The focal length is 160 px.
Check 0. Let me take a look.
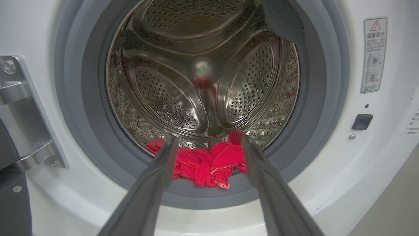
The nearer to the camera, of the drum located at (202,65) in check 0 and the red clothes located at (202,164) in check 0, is the red clothes.
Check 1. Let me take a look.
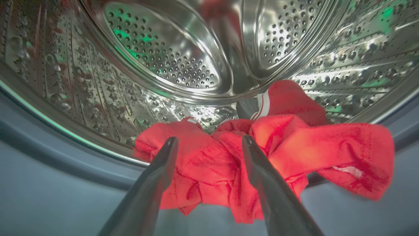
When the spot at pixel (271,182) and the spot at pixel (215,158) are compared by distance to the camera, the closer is the spot at pixel (271,182).
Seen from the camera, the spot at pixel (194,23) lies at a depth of 312 mm.
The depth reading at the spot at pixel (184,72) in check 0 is 498 mm.
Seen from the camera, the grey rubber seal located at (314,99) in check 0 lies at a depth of 196 mm.
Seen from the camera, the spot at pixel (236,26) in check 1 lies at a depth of 311 mm.
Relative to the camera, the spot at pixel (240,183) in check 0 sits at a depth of 268 mm.
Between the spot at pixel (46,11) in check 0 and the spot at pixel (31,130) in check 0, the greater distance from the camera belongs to the spot at pixel (31,130) in check 0.
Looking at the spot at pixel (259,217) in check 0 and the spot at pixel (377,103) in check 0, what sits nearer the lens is the spot at pixel (377,103) in check 0.
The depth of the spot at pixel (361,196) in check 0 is 243 mm.
